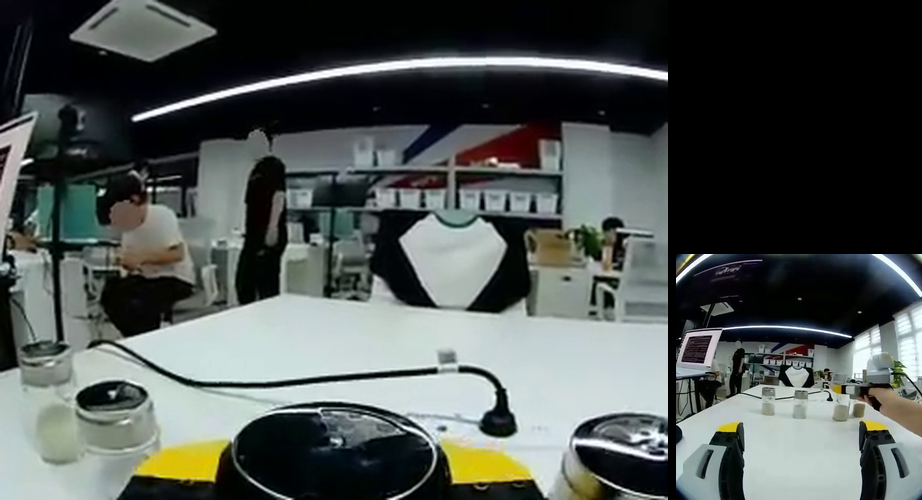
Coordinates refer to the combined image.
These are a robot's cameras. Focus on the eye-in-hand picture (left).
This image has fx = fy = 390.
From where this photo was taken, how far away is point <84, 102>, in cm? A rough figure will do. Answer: It's 154 centimetres away.
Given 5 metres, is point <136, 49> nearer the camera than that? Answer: yes
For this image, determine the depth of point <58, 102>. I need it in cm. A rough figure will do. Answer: It's about 155 centimetres away.
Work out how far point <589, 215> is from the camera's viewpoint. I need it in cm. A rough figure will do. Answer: About 389 centimetres.
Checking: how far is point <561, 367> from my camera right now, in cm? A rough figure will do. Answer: 47 centimetres or so.
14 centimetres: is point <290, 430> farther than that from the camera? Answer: no
